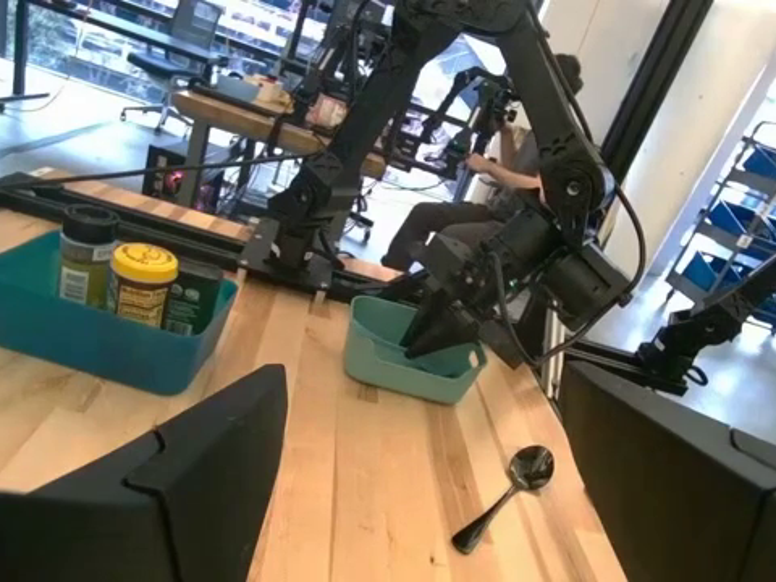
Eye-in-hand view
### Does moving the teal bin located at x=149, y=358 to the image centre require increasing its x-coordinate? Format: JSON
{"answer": "yes"}

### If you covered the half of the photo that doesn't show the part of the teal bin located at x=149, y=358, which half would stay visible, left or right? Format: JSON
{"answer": "left"}

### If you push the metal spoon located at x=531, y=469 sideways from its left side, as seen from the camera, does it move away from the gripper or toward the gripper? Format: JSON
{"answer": "away from the gripper"}

